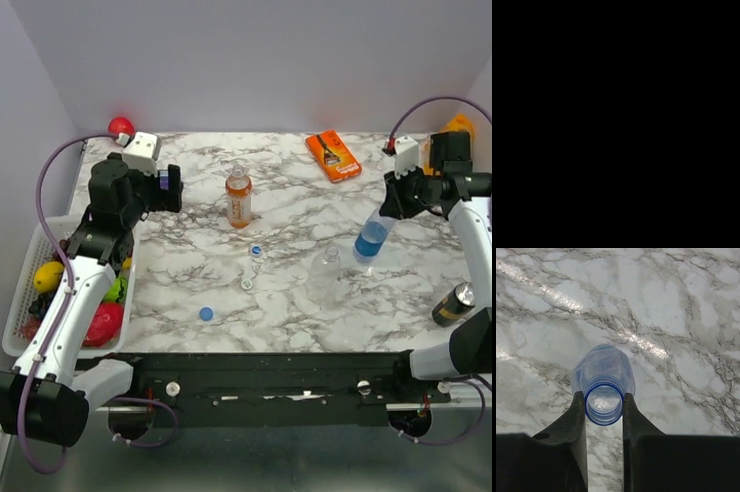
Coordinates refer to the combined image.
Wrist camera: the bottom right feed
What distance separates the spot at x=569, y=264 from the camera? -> ~31.9 cm
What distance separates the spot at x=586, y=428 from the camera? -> ~10.0 cm
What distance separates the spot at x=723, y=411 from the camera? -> ~37.1 cm
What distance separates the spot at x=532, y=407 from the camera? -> ~35.4 cm
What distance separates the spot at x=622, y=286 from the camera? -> ~32.8 cm
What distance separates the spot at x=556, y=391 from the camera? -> ~35.1 cm
